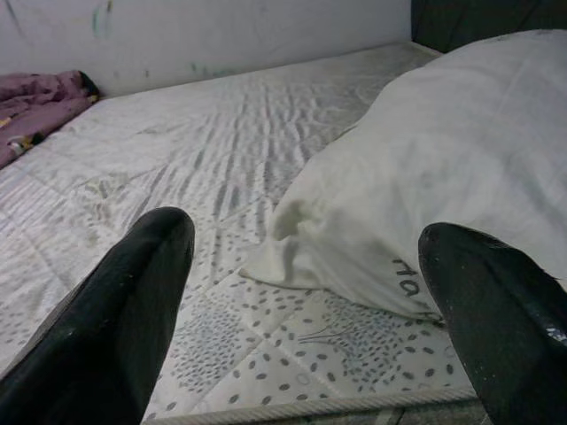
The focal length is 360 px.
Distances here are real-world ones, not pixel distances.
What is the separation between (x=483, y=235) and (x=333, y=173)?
0.850 feet

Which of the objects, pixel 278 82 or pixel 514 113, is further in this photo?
pixel 278 82

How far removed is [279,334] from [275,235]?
0.103 m

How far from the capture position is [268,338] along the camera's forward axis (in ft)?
1.128

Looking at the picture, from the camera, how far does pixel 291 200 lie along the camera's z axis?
1.203ft

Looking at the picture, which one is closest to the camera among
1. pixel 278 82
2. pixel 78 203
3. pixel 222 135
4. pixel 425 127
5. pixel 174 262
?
pixel 174 262

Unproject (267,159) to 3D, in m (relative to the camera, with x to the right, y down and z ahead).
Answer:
(-0.036, -0.102, 0.694)

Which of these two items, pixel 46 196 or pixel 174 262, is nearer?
pixel 174 262

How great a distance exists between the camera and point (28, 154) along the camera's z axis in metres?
1.004

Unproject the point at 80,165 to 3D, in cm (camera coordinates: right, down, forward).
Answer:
(-48.6, -11.3, 84.7)

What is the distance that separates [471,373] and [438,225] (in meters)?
0.038

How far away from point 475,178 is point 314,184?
142 millimetres

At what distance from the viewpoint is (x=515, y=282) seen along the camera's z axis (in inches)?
2.62

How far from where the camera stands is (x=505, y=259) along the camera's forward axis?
0.072 m

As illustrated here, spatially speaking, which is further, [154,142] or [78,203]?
[154,142]

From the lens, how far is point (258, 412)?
287 mm

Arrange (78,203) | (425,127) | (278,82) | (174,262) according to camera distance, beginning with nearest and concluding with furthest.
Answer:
(174,262) < (425,127) < (78,203) < (278,82)

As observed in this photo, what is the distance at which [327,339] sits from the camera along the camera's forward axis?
0.332m

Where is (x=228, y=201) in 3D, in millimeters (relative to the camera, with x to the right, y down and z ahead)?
(-93, -18, 580)

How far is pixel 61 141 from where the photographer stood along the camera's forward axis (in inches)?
41.44

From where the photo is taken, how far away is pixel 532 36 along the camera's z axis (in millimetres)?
443

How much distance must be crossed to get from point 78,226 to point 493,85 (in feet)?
2.025

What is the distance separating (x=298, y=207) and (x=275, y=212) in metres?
0.038
